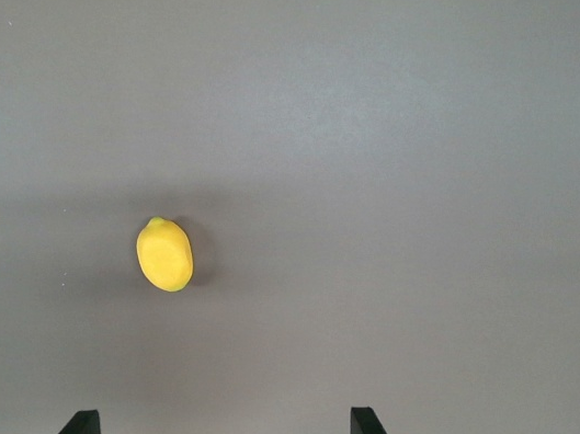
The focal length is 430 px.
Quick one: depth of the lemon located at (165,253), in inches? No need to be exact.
19 in
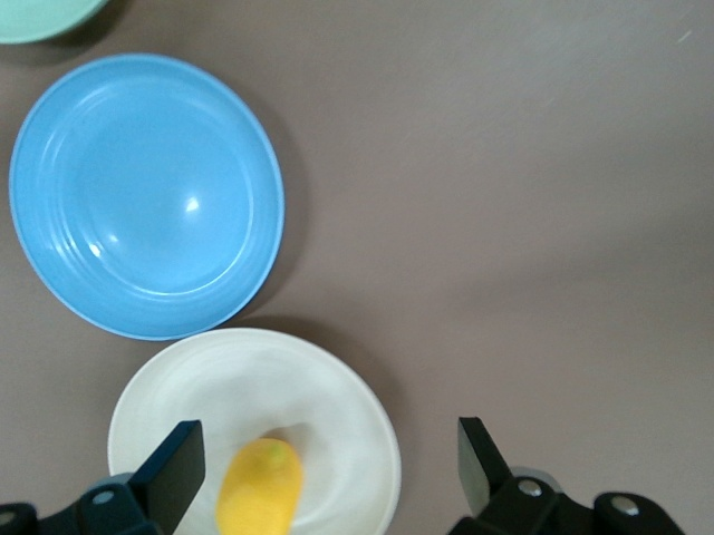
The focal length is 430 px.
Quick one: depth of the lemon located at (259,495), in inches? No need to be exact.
11 in
